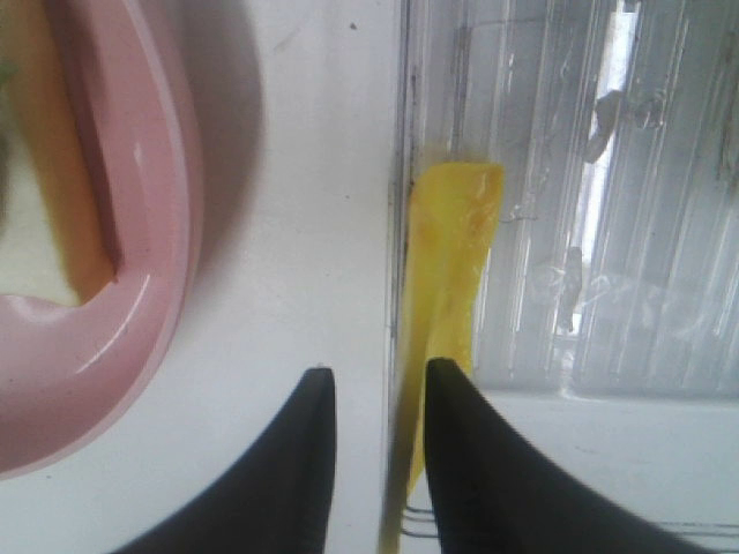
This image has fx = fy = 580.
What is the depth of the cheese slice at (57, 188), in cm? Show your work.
Physical size: about 6.5 cm
Edge pixels: (57, 51), (57, 302)
Apparent size = 302 - 51 = 251 px
Distance = focal length * physical size / apparent size = 580 * 6.5 / 251 = 15.0 cm
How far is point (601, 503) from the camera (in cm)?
7.0
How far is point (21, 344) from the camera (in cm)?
19.3
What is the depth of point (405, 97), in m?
0.158
